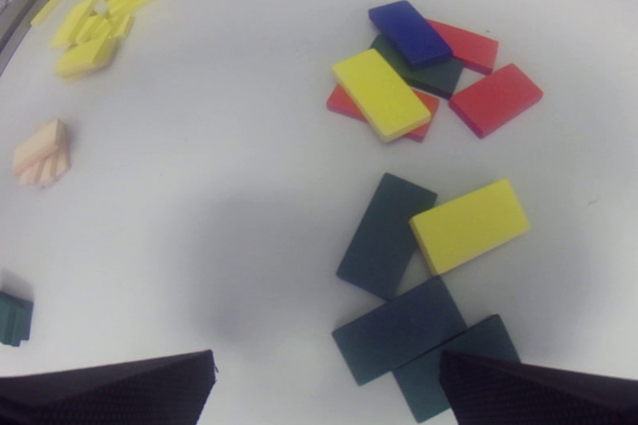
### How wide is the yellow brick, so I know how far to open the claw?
2.1 cm

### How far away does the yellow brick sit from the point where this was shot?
12.2 cm

